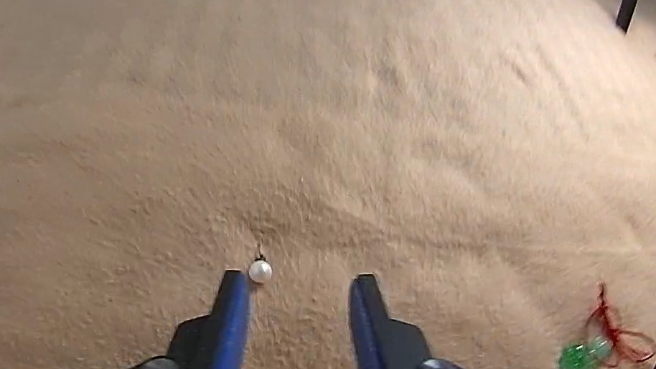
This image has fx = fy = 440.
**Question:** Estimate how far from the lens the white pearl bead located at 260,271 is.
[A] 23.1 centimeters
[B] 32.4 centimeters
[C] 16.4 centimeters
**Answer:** C

